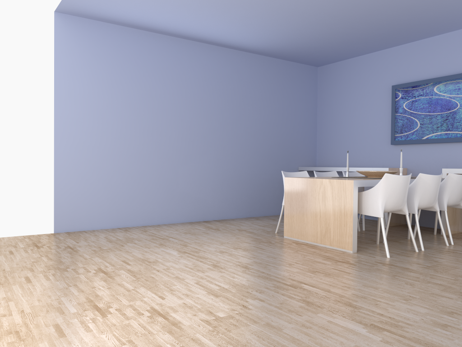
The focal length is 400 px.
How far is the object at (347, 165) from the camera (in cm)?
519.6
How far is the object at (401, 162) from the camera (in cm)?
457.0
